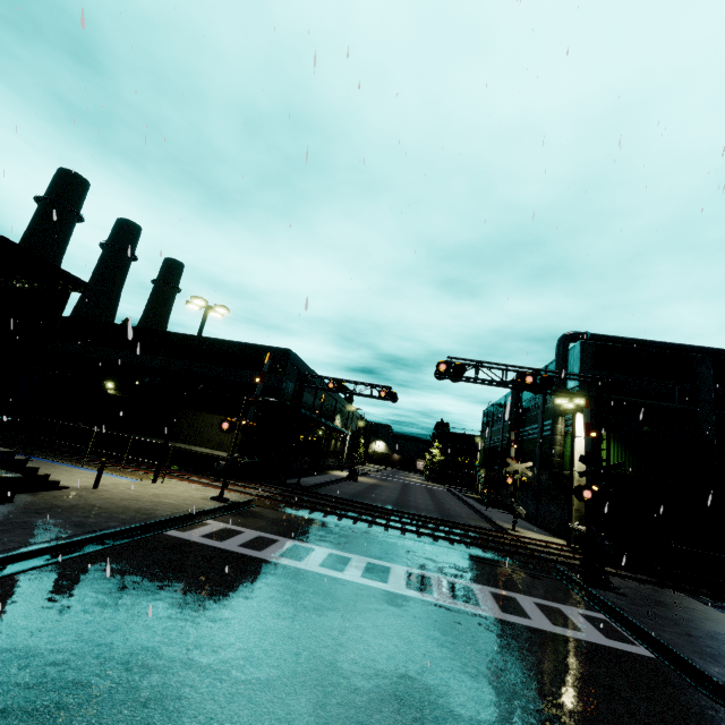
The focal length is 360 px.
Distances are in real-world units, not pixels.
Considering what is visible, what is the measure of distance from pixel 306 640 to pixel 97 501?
1052cm

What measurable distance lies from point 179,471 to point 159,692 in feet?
66.4

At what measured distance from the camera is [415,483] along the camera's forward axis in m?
69.1

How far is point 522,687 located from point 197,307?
68.8 ft

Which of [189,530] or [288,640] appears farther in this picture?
[189,530]

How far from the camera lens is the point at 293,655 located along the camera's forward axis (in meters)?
6.52

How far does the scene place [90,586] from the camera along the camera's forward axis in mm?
7590

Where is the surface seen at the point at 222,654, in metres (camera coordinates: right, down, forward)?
(-2.38, 4.96, 6.16)

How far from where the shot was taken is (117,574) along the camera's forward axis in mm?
8328

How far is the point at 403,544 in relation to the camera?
55.1 feet

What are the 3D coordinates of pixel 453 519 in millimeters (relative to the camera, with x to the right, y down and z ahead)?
(7177, 12349, 28531)

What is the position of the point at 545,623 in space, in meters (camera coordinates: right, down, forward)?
(5.22, 7.45, 10.34)

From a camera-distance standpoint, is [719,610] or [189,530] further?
[719,610]

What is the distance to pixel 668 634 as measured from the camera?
1053cm

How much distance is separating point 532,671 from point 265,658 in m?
5.55

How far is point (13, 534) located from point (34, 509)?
2.60 m

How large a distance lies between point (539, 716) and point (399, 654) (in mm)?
2522

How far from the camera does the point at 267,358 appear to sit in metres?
19.0

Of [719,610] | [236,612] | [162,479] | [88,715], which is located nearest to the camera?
[88,715]

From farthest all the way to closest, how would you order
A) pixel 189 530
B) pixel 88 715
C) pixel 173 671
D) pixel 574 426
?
pixel 574 426 > pixel 189 530 > pixel 173 671 > pixel 88 715

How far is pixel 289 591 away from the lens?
919 centimetres

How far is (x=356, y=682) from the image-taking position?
6.09 meters
